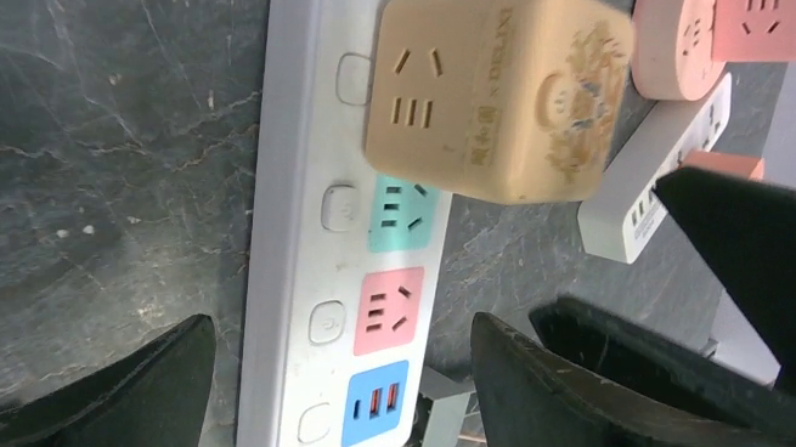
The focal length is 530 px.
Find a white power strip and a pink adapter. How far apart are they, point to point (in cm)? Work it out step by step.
White power strip: pixel (624, 211), depth ≈ 33.1 cm
Pink adapter: pixel (677, 72), depth ≈ 31.9 cm
Gap across the image ≈ 8.9 cm
Depth gap = 33.1 - 31.9 = 1.2 cm
Total distance = √(gap across the image² + depth gap²) = √(8.9² + 1.2²) = 9.0 cm
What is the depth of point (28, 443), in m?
0.06
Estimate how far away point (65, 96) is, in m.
0.14
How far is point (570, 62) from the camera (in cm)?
13.6
